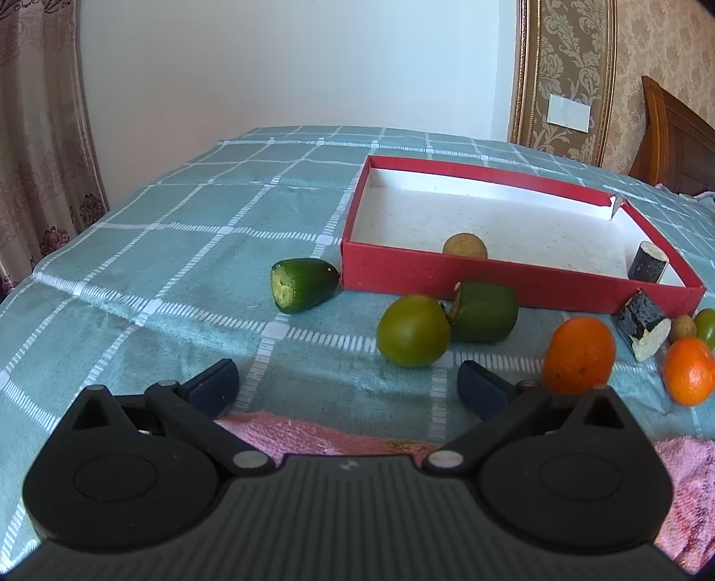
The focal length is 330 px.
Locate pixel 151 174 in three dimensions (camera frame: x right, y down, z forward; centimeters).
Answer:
(-58.3, -32.3, 82.1)

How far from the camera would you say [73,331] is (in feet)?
0.544

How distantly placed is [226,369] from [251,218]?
190 mm

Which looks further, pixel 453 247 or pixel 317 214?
pixel 317 214

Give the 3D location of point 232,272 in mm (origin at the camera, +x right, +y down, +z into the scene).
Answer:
(-81, -8, 223)

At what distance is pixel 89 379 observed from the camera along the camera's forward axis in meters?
0.137

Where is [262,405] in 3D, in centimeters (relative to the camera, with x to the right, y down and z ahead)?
(-4.0, 5.5, 14.1)

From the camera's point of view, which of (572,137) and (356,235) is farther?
(572,137)

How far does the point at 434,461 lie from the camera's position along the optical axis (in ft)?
0.199

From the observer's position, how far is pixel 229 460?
6.0 centimetres

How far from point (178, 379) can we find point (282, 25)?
86.0 centimetres

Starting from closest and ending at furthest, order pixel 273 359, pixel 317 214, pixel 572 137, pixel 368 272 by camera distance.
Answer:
1. pixel 273 359
2. pixel 368 272
3. pixel 317 214
4. pixel 572 137

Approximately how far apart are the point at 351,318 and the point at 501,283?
90mm

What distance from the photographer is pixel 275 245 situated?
254 millimetres

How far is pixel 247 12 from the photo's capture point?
0.607 m

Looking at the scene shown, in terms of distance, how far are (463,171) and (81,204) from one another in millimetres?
1055

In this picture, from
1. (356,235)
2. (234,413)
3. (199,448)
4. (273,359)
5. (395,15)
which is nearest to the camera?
(199,448)

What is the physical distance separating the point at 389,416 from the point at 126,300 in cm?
18.8

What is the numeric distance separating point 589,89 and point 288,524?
1154 mm

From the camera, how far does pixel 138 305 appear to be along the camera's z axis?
19.1 centimetres

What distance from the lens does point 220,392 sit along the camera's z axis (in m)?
0.121

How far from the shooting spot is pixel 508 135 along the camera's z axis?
77.3 centimetres

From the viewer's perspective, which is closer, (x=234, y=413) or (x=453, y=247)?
(x=234, y=413)
